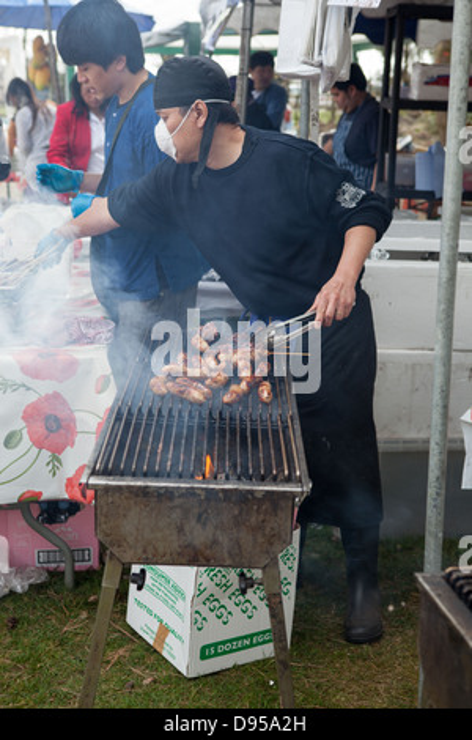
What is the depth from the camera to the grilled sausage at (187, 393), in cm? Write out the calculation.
Opposite edges: (168, 383), (207, 397)
Actual size parallel to the image plane: about 15.6 cm
Size in the image = sqrt((207 - 168)^2 + (397 - 383)^2) = 41 px
Focal length: about 740 px
Depth = focal length * actual size / size in the image = 740 * 15.6 / 41 = 281.6 cm
